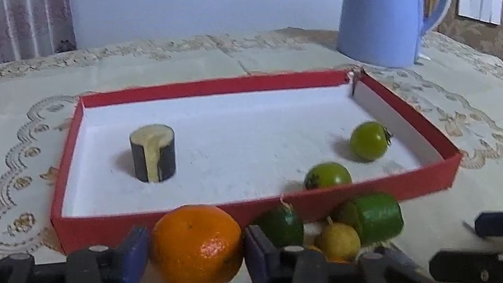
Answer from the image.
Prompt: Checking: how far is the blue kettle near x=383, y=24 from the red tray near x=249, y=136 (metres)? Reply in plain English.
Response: The straight-line distance between the blue kettle near x=383, y=24 and the red tray near x=249, y=136 is 0.363 m.

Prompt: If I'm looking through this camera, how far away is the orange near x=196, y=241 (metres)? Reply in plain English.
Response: In camera coordinates, the orange near x=196, y=241 has a depth of 0.133 m.

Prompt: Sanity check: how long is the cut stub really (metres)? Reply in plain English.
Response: Taking its longest dimension, the cut stub measures about 0.045 m.

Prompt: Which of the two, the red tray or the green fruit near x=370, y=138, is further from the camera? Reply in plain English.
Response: Given the red tray and the green fruit near x=370, y=138, the farther one from the lens is the red tray.

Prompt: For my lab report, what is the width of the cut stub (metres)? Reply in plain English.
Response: In reality, the cut stub is 0.032 m wide.

